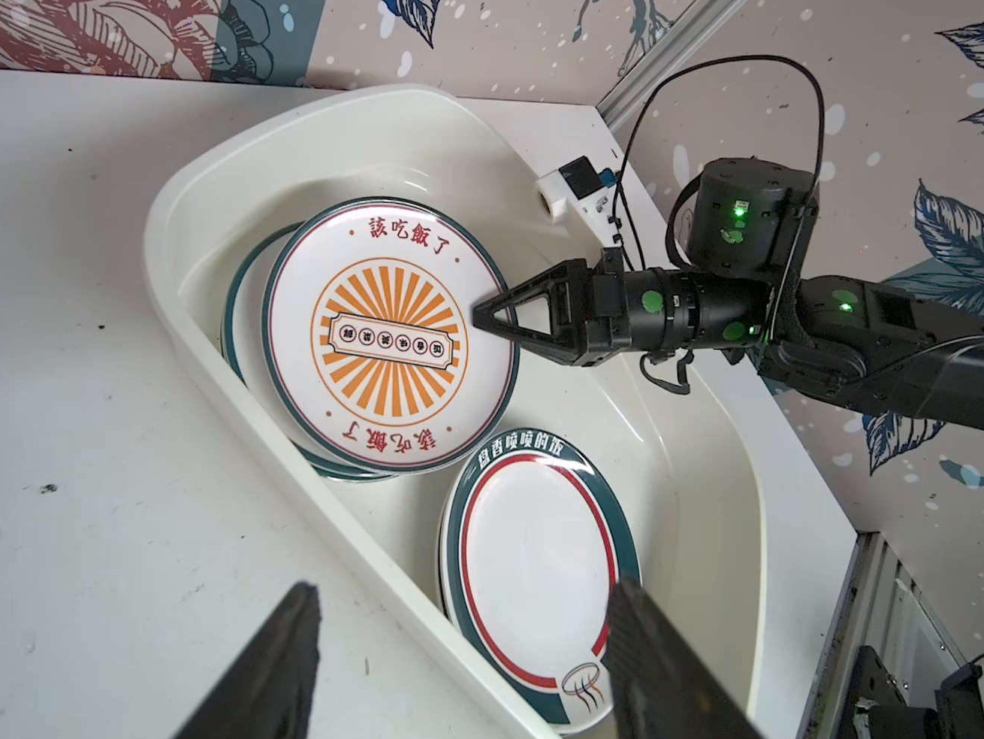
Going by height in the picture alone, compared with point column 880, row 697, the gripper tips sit higher.
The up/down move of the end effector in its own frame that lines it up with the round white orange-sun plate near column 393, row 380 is 12 centimetres down.
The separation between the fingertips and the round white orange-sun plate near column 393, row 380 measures 27 centimetres.
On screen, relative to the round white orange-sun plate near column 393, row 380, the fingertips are lower.
